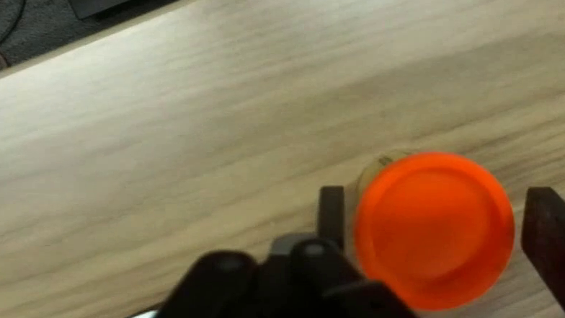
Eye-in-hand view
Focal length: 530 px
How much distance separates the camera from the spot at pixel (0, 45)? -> I'd estimate 127.9 cm.
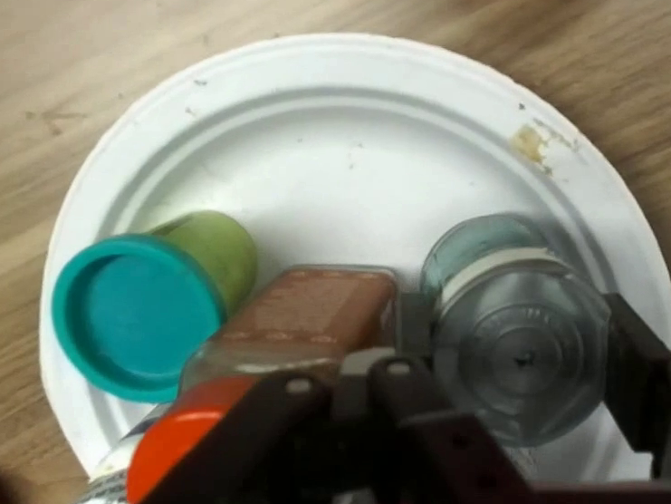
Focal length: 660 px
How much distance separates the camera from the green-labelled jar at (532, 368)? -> I'd estimate 15.8 cm.
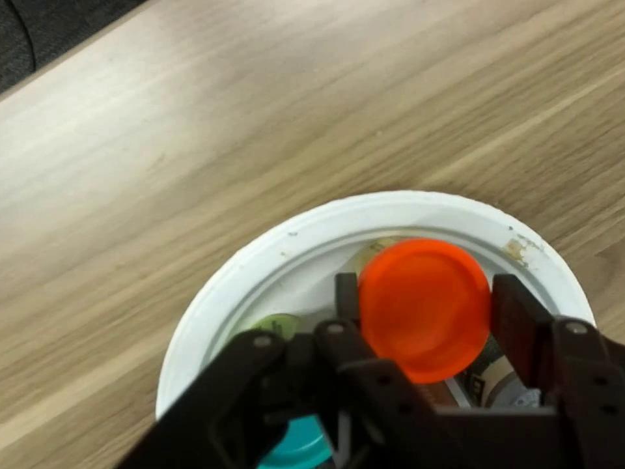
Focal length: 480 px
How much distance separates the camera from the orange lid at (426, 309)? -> I'd estimate 16.6 cm.
